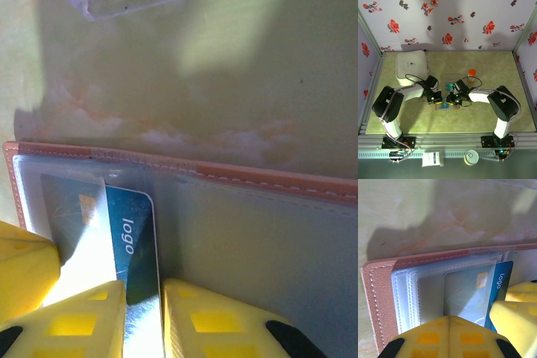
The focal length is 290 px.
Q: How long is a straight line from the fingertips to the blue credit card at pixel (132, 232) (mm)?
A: It's 20 mm.
